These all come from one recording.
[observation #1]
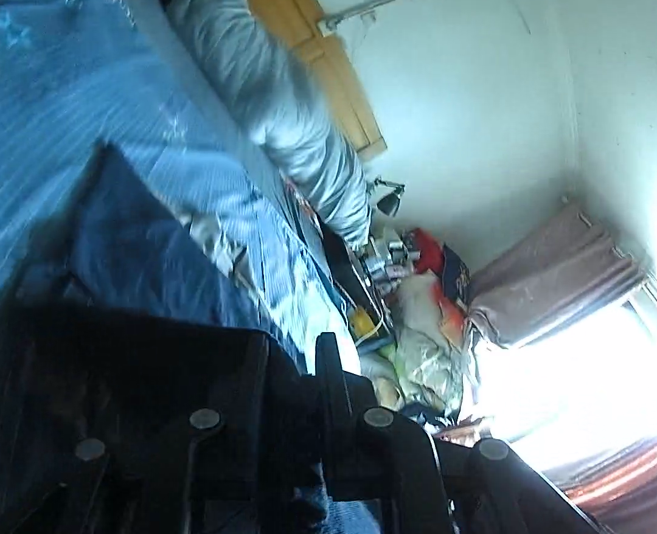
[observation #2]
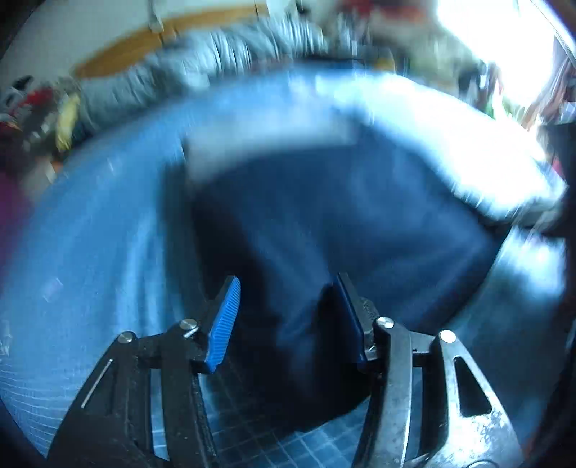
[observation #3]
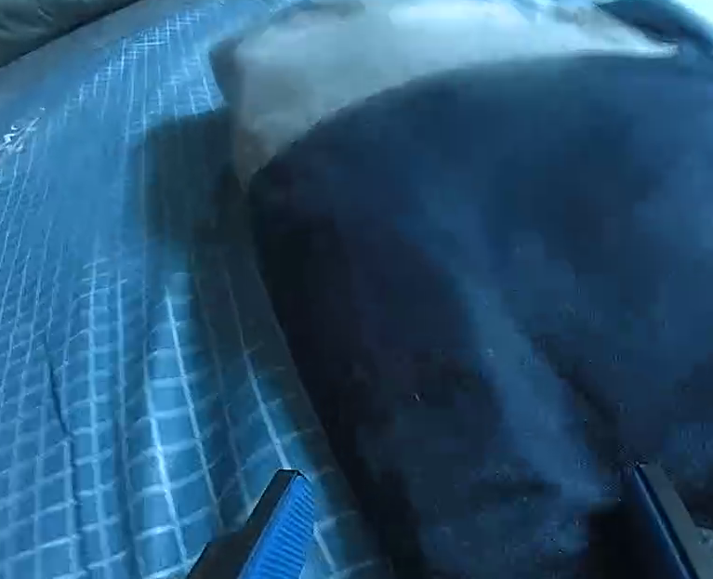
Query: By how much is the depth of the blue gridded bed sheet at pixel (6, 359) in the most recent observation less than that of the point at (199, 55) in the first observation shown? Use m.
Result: 0.78 meters
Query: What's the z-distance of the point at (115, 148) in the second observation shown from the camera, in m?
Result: 0.51 meters
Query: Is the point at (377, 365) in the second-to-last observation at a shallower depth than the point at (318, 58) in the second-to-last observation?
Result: yes
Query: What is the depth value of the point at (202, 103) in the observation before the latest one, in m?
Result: 0.63 meters
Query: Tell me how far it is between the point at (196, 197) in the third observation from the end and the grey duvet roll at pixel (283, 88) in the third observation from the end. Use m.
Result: 0.72 meters
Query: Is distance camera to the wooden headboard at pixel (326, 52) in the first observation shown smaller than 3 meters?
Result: yes
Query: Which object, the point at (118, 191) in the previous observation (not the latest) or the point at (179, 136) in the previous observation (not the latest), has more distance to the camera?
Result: the point at (179, 136) in the previous observation (not the latest)
